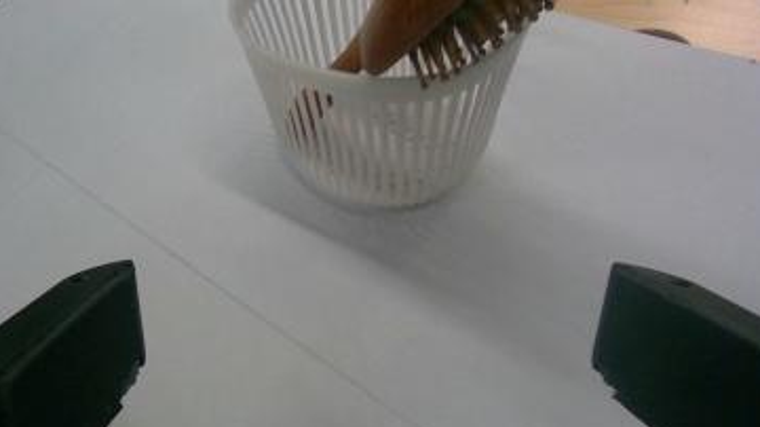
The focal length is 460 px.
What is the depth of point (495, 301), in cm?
22.6
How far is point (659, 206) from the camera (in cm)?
24.0
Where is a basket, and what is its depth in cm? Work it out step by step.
Position in the image: (385, 140)
Edge pixels: (258, 82), (492, 127)
Size in pixels = √((492 − 258)² + (127 − 82)²) = 238 px
Actual size ≈ 11.7 cm
Distance from the camera = focal length × actual size ÷ size in pixels = 460 × 11.7 ÷ 238 = 22.6 cm
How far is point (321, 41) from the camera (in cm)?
27.6
